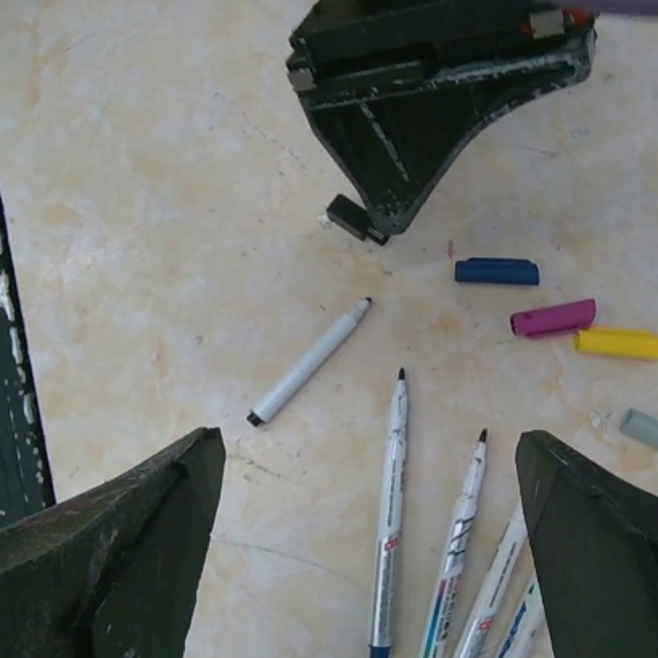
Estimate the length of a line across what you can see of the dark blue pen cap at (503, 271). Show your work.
Real size ~ 4.1 cm
Opposite edges: (455, 269), (537, 273)
Size in pixels = sqrt((537 - 455)**2 + (273 - 269)**2) = 82 px
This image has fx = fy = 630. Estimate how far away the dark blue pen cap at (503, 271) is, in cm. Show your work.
Distance from the camera = focal length * real size / size in pixels = 630 * 4.1 / 82 = 31.5 cm
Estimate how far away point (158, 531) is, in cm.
10.7
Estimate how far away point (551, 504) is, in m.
0.12
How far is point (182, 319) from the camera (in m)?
0.32
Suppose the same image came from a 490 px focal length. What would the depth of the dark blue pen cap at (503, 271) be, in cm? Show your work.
Distance from the camera = focal length * real size / size in pixels = 490 * 4.1 / 82 = 24.5 cm
